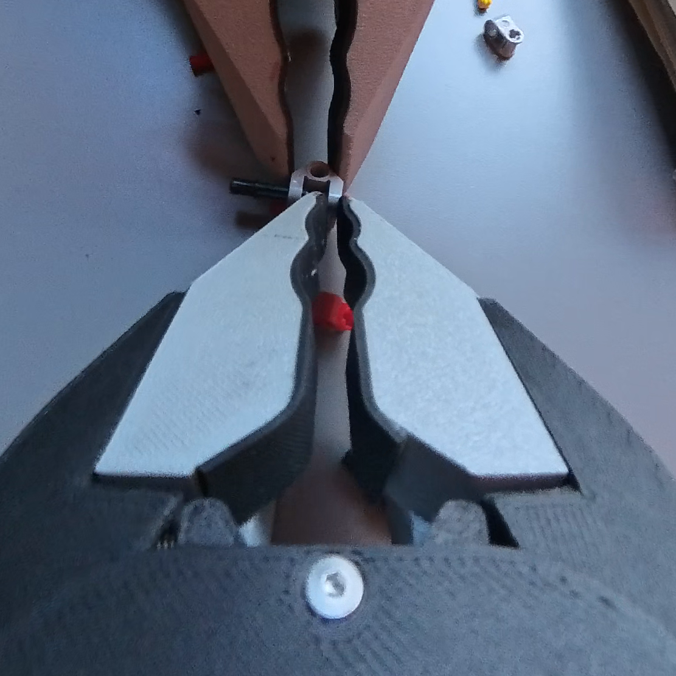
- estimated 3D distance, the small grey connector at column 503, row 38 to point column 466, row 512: 6.8 in
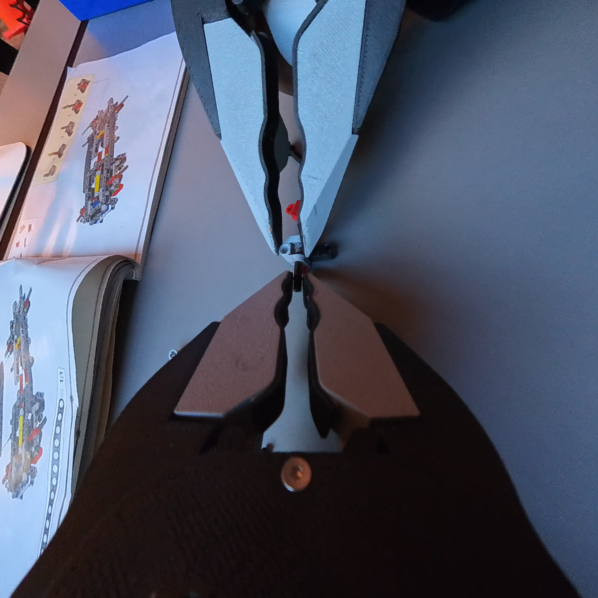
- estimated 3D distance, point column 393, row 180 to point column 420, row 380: 5.0 in
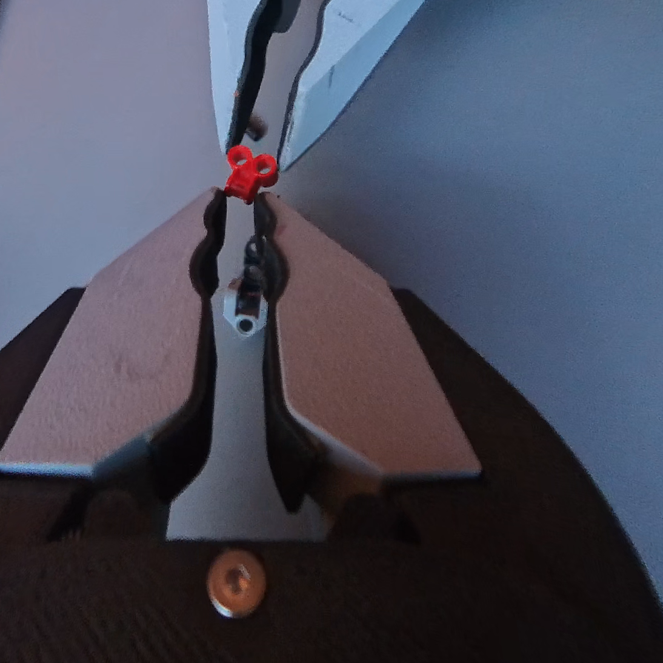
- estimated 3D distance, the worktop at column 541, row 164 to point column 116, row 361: 6.9 in
